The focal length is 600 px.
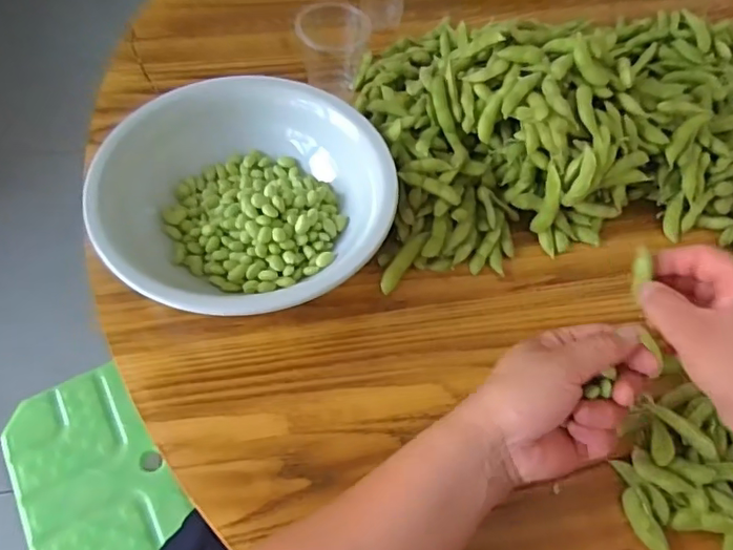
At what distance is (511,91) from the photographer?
481mm

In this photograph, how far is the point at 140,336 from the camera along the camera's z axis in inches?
17.72

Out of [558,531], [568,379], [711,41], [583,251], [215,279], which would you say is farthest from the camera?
[711,41]

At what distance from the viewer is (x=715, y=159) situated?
0.510 metres

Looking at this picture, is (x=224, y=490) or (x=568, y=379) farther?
(x=224, y=490)

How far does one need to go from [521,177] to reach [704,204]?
6.38 inches

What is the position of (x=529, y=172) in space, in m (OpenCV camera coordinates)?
(0.137, -0.086, 0.499)

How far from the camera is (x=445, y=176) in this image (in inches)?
18.97

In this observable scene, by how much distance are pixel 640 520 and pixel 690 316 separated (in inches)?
5.64

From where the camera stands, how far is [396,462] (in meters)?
0.338

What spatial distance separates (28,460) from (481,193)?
1.805ft

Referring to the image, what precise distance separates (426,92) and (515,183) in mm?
107

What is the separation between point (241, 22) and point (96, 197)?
0.310 metres

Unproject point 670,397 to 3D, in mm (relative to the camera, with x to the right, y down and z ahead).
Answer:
(219, 88, 430)

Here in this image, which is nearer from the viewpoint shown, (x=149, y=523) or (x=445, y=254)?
(x=445, y=254)

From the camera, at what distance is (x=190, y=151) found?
19.62 inches

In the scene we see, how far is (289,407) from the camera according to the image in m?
0.417

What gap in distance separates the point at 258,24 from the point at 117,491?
0.521 m

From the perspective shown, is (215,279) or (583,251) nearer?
(215,279)

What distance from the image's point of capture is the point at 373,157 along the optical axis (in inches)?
18.34

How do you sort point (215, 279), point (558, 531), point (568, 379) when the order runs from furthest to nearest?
point (215, 279) > point (558, 531) > point (568, 379)

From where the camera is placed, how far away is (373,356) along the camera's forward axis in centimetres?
44.4

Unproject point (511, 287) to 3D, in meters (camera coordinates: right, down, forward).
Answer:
(0.118, 0.010, 0.484)
